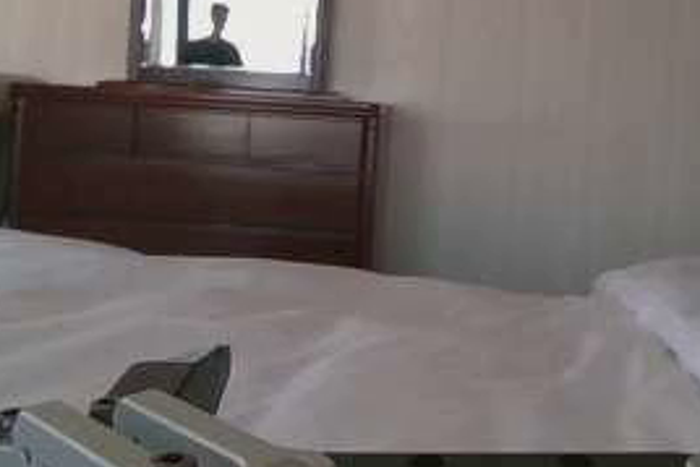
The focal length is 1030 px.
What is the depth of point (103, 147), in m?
3.138
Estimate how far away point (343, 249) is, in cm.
311.8
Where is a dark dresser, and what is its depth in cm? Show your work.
Location: (152, 168)
Edges: (14, 157), (374, 183)
Span in pixels = sqrt((374 - 14)**2 + (183 - 157)**2) = 361 px
Real span ~ 111.1 cm
Depth = focal length * real span / span in pixels = 1030 * 111.1 / 361 = 317.0 cm
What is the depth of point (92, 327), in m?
1.081
